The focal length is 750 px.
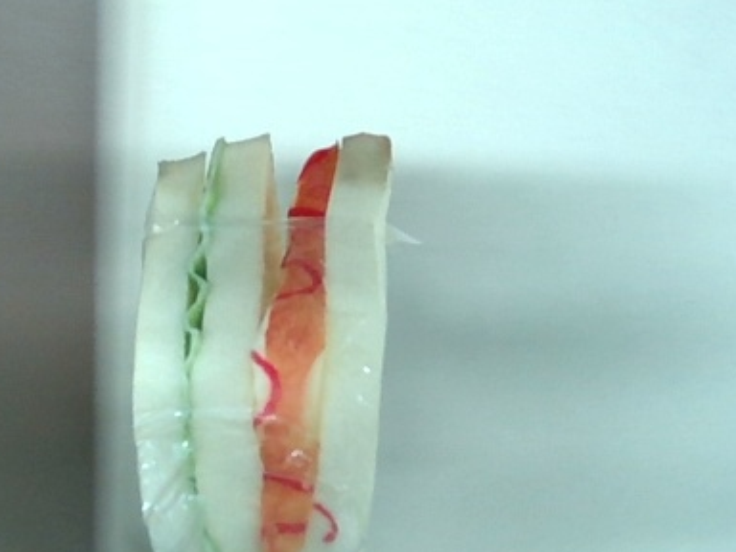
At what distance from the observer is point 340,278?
121 mm

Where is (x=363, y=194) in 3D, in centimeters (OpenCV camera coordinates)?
(-0.1, -1.4, 12.9)

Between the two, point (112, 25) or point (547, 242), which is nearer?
point (112, 25)

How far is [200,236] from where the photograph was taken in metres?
0.124

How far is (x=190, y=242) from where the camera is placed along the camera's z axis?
0.407 ft

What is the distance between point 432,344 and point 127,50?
5.65 inches

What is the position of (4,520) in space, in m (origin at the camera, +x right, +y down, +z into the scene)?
(-0.139, 0.093, 0.270)

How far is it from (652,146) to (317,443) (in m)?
0.198

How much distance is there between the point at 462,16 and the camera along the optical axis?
243mm

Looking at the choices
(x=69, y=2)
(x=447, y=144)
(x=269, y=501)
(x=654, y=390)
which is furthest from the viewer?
(x=654, y=390)

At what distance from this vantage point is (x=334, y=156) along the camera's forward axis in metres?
0.134

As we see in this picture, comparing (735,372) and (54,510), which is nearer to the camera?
(54,510)

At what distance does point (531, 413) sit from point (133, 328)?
152 millimetres

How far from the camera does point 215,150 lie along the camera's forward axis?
13.3cm

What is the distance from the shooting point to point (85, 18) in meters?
0.228

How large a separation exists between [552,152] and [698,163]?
0.053 meters

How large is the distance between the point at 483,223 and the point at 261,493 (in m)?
0.172

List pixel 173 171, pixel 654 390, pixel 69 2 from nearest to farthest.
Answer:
pixel 173 171 < pixel 69 2 < pixel 654 390

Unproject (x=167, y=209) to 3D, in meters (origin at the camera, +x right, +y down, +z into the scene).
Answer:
(-0.035, -0.011, 0.128)

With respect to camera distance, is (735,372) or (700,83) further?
(735,372)

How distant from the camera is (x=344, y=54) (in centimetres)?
24.1

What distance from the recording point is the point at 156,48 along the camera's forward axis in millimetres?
230

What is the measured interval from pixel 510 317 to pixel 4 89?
188 millimetres
